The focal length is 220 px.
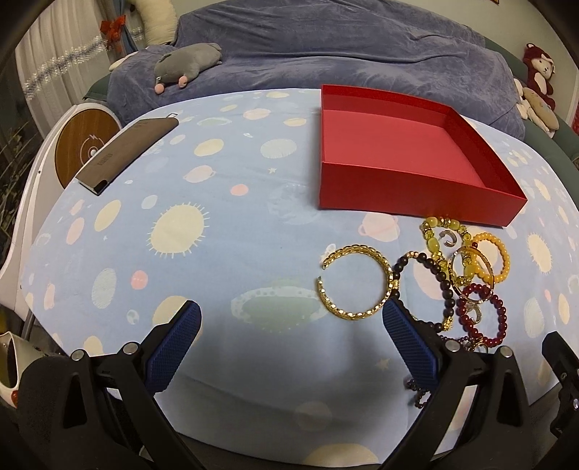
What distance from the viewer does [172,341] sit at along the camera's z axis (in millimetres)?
75

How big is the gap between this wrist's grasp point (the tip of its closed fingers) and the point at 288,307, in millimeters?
29

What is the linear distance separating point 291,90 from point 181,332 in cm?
50.0

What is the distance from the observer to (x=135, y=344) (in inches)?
2.45

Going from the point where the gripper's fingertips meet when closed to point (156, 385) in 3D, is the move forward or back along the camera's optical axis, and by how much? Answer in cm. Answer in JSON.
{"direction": "back", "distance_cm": 7.5}

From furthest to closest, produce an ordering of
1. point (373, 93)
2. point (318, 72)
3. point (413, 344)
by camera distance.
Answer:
1. point (318, 72)
2. point (373, 93)
3. point (413, 344)

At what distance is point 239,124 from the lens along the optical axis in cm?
32.3

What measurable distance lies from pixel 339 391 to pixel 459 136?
1.286ft

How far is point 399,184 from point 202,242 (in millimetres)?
176

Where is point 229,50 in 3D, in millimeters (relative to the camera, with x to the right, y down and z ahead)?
(-361, -1113, 962)

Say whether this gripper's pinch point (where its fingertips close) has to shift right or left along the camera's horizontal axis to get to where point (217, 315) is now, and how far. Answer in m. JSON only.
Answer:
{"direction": "left", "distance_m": 0.053}

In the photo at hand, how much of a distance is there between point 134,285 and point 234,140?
0.229 m

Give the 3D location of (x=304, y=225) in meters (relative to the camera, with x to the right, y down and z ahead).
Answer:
(0.012, -0.008, 0.194)

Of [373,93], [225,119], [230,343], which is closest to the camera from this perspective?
[230,343]

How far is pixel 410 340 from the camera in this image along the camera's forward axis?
0.075 m

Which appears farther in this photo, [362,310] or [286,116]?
[286,116]

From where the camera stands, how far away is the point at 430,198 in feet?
0.548

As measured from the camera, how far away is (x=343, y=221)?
193 millimetres

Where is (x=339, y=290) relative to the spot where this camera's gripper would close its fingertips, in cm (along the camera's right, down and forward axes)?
(3.7, 0.6, 2.7)

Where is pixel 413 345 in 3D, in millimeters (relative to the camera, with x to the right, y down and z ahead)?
(50, 45, 72)

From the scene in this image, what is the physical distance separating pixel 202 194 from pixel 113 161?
0.752 feet

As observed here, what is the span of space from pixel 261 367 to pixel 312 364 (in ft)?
0.112

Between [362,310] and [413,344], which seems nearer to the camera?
[413,344]

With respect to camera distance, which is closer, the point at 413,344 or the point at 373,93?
the point at 413,344

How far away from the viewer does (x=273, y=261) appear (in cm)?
17.6

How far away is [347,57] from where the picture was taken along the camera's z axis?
0.869 meters

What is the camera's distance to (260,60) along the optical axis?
0.928 m
